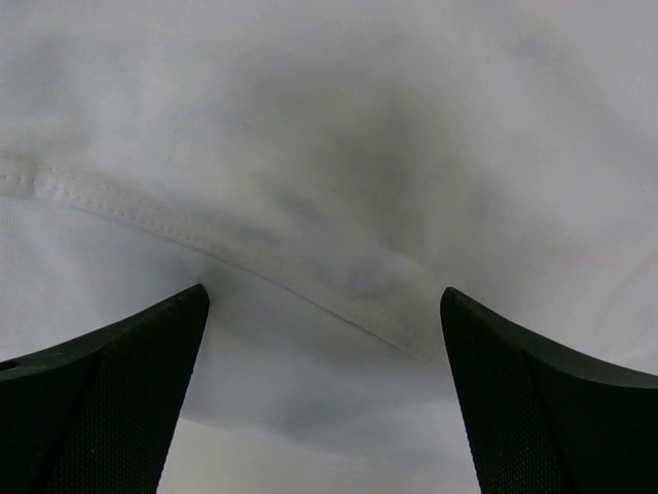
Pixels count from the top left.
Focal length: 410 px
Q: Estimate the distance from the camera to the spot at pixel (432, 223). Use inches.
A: 6.1 in.
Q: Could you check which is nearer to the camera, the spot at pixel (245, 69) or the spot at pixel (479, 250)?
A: The spot at pixel (245, 69).
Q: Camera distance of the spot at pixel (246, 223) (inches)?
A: 5.6 in.
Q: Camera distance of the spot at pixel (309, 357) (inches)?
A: 6.6 in.
